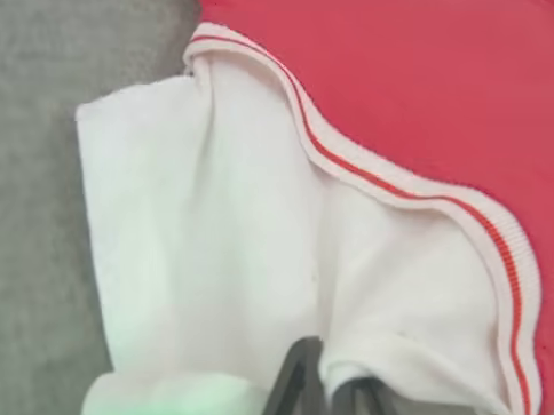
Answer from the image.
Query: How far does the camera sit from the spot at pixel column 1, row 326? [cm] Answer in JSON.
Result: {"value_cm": 15.8}
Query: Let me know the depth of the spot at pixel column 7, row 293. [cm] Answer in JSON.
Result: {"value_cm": 16.3}
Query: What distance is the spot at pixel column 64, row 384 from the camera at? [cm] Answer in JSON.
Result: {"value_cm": 15.6}
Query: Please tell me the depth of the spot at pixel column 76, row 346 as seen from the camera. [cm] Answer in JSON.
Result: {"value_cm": 16.2}
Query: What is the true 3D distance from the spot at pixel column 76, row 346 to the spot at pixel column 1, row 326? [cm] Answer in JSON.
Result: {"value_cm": 2.0}
